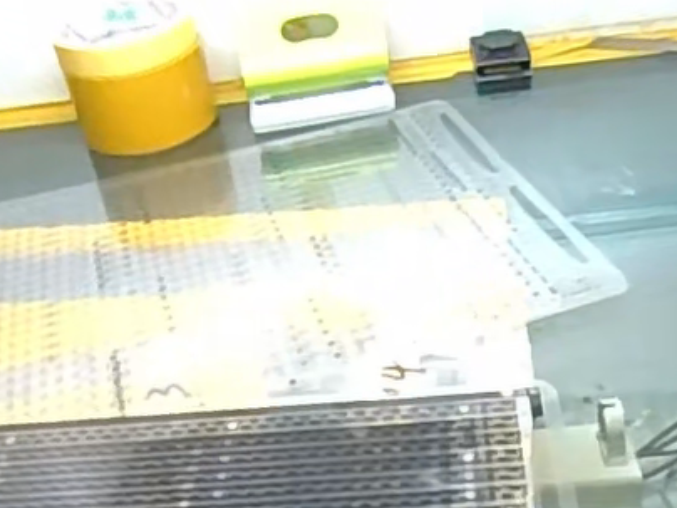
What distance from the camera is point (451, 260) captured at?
0.493m

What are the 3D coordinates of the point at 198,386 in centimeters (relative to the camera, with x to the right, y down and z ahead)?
(-6.4, 6.1, 44.0)

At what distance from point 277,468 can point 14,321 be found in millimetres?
193

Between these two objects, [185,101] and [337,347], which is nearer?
[337,347]

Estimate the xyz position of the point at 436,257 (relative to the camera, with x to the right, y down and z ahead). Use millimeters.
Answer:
(51, 2, 500)

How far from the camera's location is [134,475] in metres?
0.398

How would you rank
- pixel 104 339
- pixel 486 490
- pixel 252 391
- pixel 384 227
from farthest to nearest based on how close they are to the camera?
pixel 384 227 > pixel 104 339 > pixel 252 391 > pixel 486 490

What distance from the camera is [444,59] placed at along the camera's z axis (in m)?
0.702

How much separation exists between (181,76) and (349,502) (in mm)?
373

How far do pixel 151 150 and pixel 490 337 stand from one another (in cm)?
33.1

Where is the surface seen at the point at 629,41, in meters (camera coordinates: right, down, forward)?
(0.215, -0.157, 0.706)

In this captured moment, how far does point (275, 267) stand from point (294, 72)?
0.611 feet

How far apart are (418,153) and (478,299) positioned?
166 mm

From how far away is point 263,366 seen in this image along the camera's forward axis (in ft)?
1.449

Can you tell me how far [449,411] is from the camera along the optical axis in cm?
40.2

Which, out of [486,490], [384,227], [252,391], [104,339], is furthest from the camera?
[384,227]

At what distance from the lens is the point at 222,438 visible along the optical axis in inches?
16.08

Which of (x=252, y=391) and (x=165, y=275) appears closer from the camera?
(x=252, y=391)

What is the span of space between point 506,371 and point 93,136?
14.91 inches

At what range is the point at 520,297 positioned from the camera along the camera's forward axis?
457 millimetres

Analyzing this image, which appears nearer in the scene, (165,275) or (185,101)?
(165,275)

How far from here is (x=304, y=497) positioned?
374mm

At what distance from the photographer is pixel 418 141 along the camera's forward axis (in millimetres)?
618
